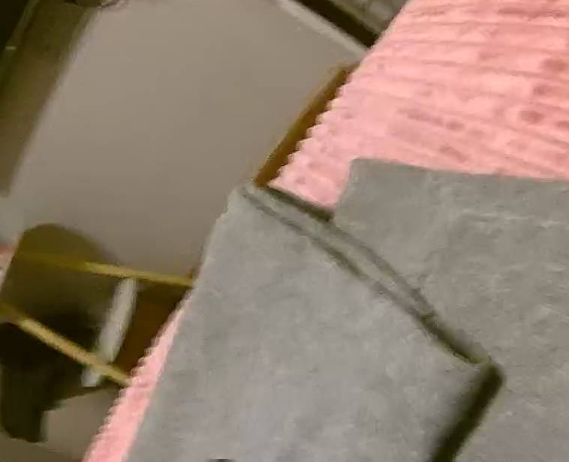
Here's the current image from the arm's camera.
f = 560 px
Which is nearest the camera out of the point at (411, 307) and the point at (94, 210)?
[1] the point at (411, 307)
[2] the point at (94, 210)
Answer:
1
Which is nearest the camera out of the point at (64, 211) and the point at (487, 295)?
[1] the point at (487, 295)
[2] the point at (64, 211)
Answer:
1
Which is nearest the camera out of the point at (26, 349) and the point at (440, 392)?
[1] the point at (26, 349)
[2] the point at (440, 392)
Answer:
2
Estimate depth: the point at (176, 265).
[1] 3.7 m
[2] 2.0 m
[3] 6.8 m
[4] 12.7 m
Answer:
2
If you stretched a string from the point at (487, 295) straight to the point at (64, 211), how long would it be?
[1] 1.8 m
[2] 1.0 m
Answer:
1
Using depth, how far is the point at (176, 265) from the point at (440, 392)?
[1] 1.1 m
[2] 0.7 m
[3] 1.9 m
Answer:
3
